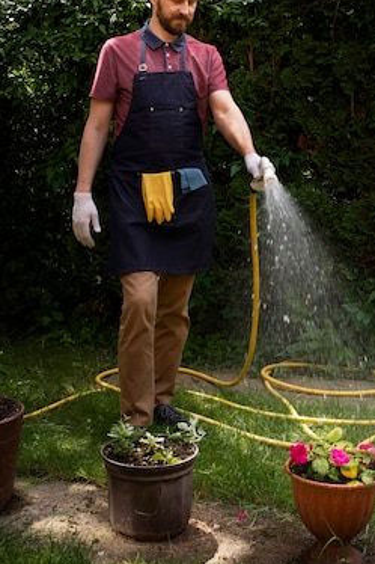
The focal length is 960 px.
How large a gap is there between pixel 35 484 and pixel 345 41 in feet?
9.54

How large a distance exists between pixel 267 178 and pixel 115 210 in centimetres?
66

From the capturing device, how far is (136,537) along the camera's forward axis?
3325 mm

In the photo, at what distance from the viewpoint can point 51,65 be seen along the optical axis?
567 centimetres

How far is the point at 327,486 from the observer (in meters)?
2.95

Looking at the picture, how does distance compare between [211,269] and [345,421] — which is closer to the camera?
[345,421]

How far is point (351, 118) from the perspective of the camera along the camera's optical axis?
17.4ft

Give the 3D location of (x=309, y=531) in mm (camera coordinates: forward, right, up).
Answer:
(3264, 408, -830)

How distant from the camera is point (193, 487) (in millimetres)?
3646

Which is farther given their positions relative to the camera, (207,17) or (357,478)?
(207,17)

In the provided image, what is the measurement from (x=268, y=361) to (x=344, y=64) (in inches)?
66.8

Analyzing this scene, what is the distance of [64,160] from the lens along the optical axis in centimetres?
570

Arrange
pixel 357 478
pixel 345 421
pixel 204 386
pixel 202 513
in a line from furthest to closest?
pixel 204 386 > pixel 345 421 > pixel 202 513 > pixel 357 478

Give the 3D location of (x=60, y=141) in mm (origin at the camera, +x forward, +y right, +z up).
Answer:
(5922, -779, 868)

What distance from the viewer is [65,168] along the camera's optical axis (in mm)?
5682

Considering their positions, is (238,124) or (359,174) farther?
(359,174)

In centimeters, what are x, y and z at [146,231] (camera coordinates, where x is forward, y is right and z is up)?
(404, -17, 21)

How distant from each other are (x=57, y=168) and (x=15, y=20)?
3.02 feet

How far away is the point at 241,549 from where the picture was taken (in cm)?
325

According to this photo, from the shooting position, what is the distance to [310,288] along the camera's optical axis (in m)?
5.50

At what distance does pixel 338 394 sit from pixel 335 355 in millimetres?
468

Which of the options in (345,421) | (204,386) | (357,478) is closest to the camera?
(357,478)

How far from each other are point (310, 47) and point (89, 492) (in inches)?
110
